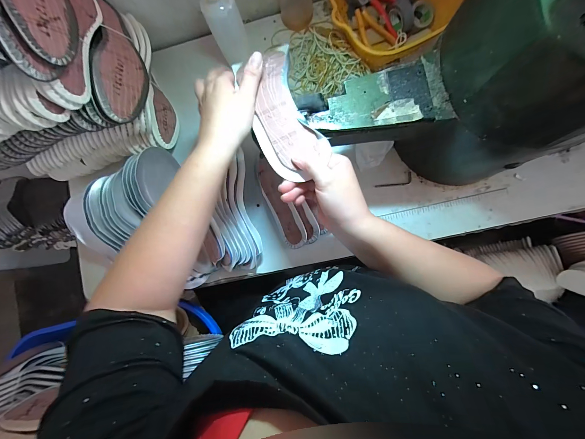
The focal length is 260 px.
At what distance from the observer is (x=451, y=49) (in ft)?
0.96

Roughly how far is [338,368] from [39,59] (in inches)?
17.05

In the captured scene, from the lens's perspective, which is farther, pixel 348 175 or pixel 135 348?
pixel 348 175

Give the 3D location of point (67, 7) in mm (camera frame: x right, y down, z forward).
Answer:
(-266, -250, 306)

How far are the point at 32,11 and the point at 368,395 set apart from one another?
1.569ft

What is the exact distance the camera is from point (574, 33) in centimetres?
18.5

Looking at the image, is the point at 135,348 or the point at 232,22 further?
the point at 232,22

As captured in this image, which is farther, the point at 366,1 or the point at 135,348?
the point at 366,1

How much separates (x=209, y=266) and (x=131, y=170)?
0.22 meters

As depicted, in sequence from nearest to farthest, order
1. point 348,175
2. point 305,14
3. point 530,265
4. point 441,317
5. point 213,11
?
1. point 441,317
2. point 348,175
3. point 213,11
4. point 305,14
5. point 530,265

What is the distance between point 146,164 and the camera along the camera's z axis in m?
0.45

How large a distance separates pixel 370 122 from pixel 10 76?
421 millimetres

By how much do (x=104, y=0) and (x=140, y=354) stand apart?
0.54 m

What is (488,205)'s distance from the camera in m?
0.47

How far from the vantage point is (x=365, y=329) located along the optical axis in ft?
0.73

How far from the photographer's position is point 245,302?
2.046 ft

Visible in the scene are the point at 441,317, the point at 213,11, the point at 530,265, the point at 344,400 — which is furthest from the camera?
the point at 530,265

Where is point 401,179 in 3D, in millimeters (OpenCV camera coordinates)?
(209, -77, 492)

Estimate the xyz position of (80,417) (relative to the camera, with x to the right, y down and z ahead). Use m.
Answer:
(-0.156, 0.146, 0.190)

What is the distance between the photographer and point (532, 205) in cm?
46.1

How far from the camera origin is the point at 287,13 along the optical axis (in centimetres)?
50.4

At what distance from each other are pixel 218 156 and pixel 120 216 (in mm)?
272

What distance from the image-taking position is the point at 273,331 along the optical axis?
24.3 centimetres
